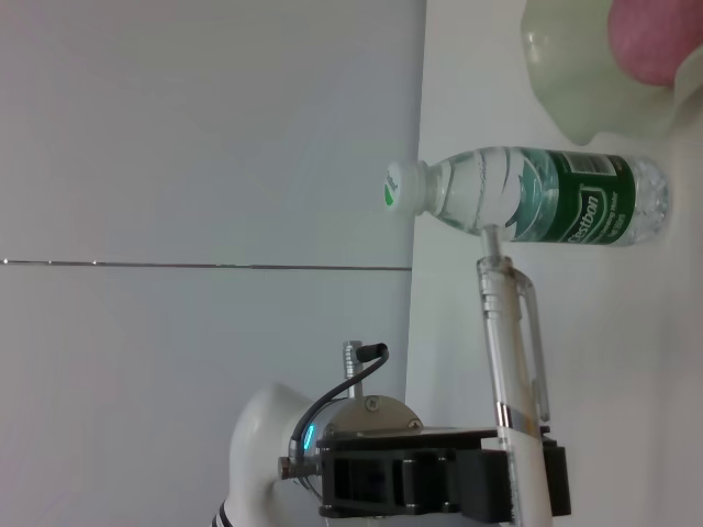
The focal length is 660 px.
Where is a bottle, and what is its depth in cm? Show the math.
Location: (545, 194)
Opposite edges: (384, 185), (668, 204)
Size in the image = sqrt((668 - 384)**2 + (204 - 185)**2) = 285 px
Real size ~ 17.9 cm
Distance from the camera = focal length * real size / size in the image = 660 * 17.9 / 285 = 41.5 cm
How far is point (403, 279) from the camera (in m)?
0.894
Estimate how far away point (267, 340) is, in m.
0.851
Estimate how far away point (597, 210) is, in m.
0.407
